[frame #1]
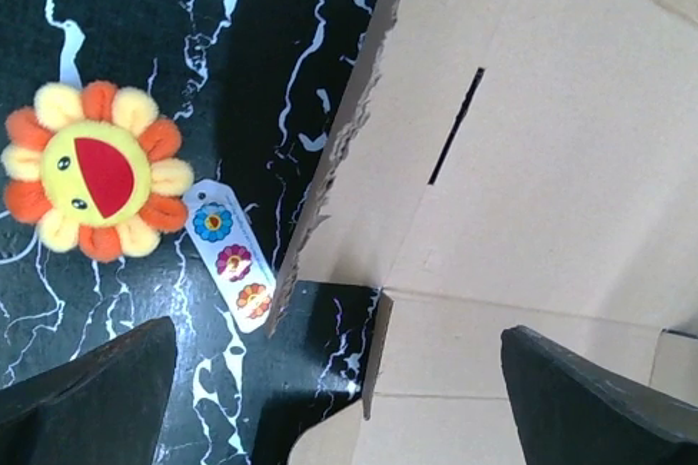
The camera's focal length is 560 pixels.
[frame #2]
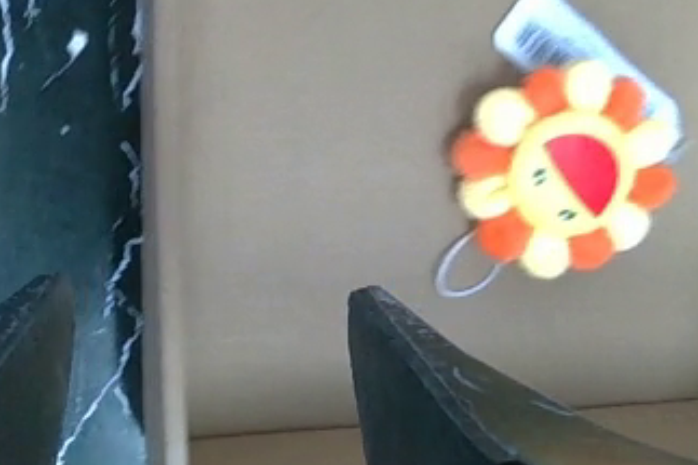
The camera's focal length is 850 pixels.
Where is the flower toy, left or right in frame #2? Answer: Right.
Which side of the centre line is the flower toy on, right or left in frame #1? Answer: Left.
